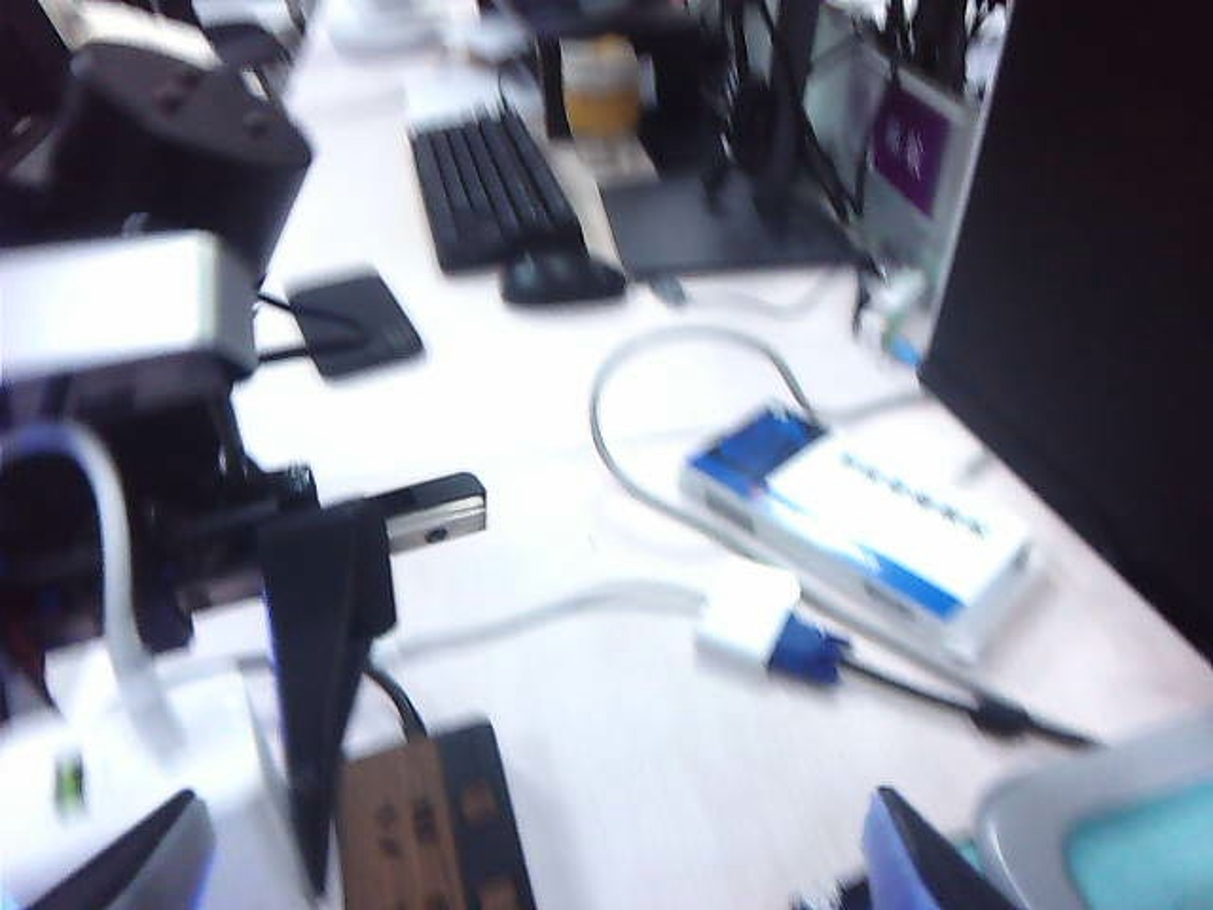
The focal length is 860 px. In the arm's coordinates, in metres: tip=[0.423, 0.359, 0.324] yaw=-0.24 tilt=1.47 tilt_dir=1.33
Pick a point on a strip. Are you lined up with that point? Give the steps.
Strip: pixel (427, 825)
Going straight down, the gripper lands: below the picture
Gap right in the picture ~ -0.070 m
Gap up in the picture ~ 0.133 m
Picture right, in the arm's axes = (cos(yaw), sin(yaw)) = (cos(-0.24), sin(-0.24)) = (0.971, -0.238)
Picture up, in the arm's axes = (-sin(yaw), cos(yaw)) = (0.238, 0.971)
Move = gap right * picture right + gap up * picture up = -0.070 * (0.971, -0.238) + 0.133 * (0.238, 0.971) = (-0.036, 0.146) m
New position = tip + move = (0.423, 0.359) + (-0.036, 0.146) = (0.387, 0.505) m
Distance to move = sqrt((-0.036)**2 + 0.146**2) = 0.150 m
Lined up (within 0.02 m)? 0.150 >= 0.02, so no
